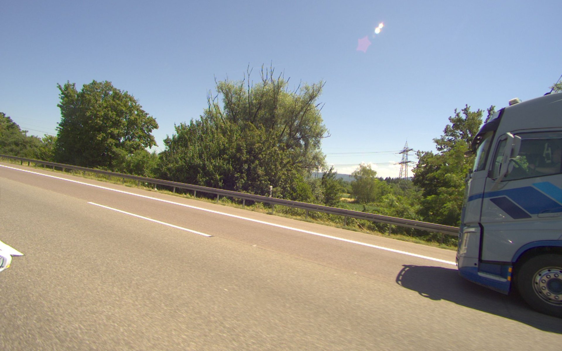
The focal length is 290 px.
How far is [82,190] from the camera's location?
14.5 m

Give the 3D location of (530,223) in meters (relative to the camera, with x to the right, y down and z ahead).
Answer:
(4.19, 0.65, 4.88)

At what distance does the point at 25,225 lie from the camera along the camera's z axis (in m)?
5.97

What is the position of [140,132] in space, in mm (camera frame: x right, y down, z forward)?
(-16804, -5761, 34167)

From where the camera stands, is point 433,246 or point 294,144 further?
point 294,144

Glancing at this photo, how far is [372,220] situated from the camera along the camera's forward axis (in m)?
12.5

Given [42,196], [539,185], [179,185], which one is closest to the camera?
[539,185]

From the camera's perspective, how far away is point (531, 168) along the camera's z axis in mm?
4944

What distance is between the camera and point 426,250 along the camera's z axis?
9515 millimetres

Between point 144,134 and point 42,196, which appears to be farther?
point 144,134

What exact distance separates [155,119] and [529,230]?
122ft

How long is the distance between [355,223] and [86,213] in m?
10.6

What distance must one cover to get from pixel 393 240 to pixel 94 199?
466 inches

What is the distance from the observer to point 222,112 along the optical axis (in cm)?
3172

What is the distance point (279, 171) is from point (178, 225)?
12.8m

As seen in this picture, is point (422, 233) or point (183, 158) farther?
point (183, 158)

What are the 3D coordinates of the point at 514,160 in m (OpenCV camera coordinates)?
(5.49, -0.51, 6.84)

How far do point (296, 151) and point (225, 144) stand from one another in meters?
10.4

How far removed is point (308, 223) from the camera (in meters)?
12.8

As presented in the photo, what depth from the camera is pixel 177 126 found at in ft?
83.1

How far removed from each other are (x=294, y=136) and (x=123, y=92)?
21.8 m

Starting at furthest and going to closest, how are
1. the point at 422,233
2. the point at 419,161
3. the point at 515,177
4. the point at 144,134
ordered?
the point at 144,134, the point at 419,161, the point at 422,233, the point at 515,177

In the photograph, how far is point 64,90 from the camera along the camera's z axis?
31950 millimetres
